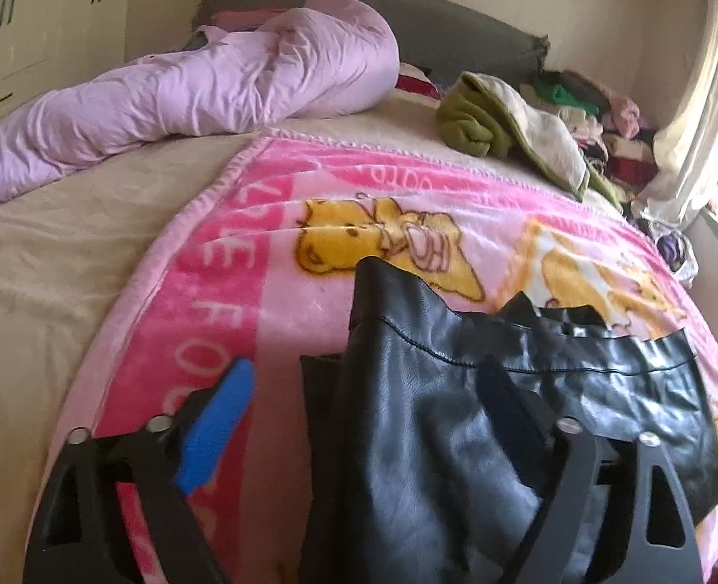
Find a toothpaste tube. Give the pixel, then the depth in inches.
Not in the image
